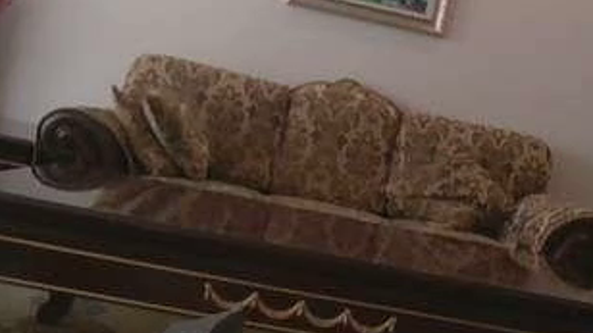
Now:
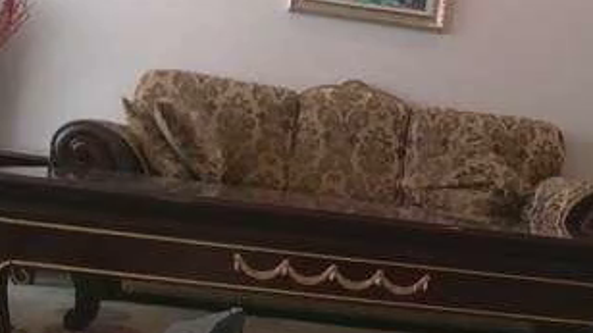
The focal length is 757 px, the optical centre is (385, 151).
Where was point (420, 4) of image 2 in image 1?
[420, 7]
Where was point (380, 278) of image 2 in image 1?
[347, 317]
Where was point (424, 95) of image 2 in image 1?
[416, 99]
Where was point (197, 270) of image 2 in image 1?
[167, 296]
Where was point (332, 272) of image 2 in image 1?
[300, 308]
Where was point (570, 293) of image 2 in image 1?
out of view
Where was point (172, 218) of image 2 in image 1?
[145, 243]
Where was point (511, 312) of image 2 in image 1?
out of view
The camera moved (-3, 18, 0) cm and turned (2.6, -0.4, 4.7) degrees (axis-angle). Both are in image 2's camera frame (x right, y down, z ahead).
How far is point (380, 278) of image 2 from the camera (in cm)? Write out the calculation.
Same point in image 1: (347, 317)
Lens distortion: small
With the camera's turn undone = (347, 317) rotated by (-2.6, 0.4, -4.7) degrees = (367, 356)
Shift in y = 356 - 278 = 78 px
Pixels from centre = 356 - 151 = 205 px
Depth = (focal length × move down - pixels from centre × move ahead) / shift = (757 × 18 - 205 × 0) / 78 = (13626 - 0) / 78 = 13626 / 78 = 174.7 cm
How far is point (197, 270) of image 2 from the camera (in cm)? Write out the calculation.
Same point in image 1: (167, 296)
Lens distortion: small
With the camera's turn undone = (167, 296) rotated by (-2.6, 0.4, -4.7) degrees = (185, 349)
Shift in y = 349 - 270 = 79 px
Pixels from centre = 349 - 151 = 198 px
Depth = (focal length × move down - pixels from centre × move ahead) / shift = (757 × 18 - 198 × 0) / 79 = (13626 - 0) / 79 = 13626 / 79 = 172.5 cm
